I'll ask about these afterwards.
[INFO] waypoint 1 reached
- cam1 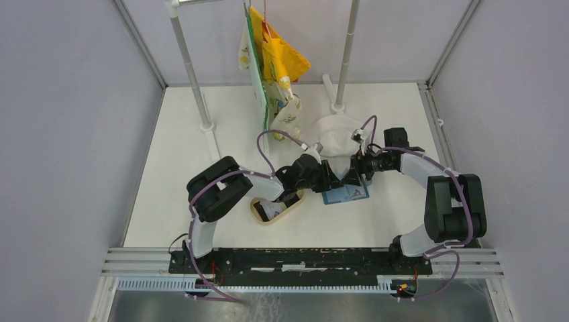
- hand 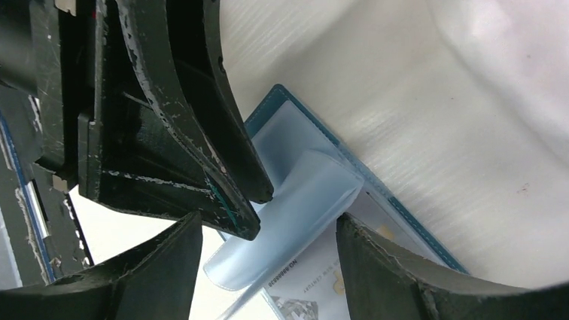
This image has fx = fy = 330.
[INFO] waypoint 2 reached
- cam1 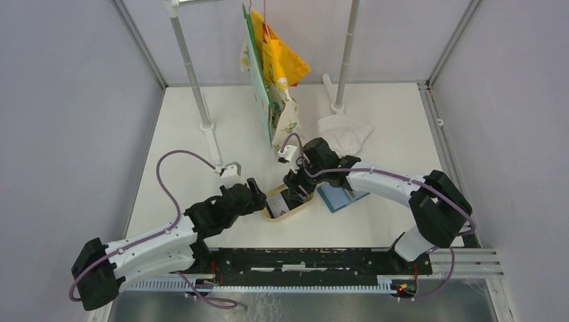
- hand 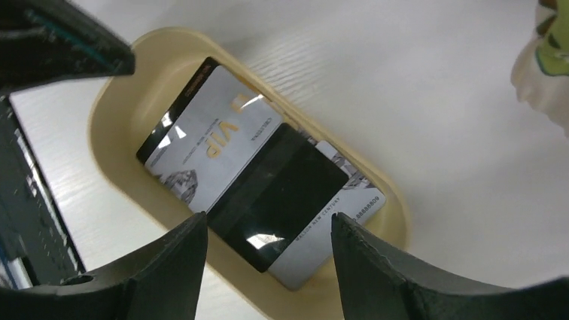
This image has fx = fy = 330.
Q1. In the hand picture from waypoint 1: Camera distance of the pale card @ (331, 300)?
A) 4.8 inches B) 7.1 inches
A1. B) 7.1 inches

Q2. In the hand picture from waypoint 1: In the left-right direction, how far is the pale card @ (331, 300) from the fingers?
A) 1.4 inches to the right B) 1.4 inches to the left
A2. A) 1.4 inches to the right

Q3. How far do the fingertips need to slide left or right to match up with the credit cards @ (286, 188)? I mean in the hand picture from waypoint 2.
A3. 0.4 inches to the right

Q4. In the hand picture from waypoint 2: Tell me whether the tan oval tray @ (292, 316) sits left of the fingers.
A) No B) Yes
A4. A) No

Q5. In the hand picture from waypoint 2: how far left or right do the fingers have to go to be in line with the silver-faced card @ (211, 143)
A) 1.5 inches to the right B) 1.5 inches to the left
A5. B) 1.5 inches to the left

